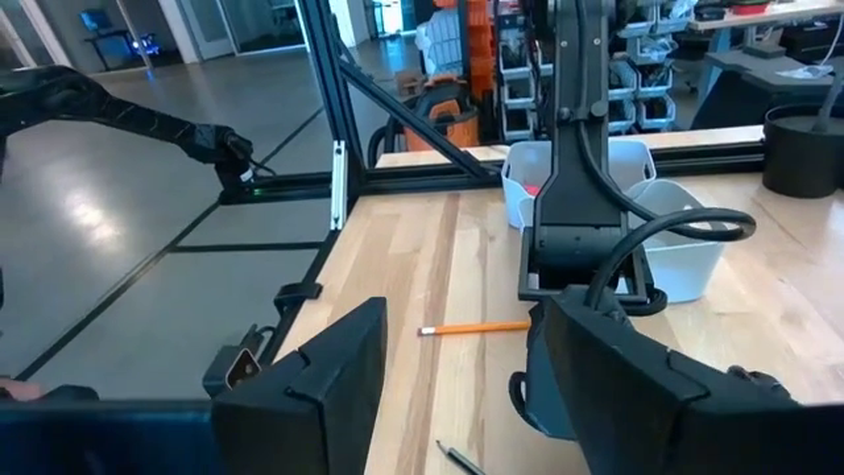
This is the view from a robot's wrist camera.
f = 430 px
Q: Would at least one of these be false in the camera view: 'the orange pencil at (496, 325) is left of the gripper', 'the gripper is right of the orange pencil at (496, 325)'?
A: Yes.
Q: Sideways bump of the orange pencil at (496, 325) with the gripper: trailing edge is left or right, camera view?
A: Left.
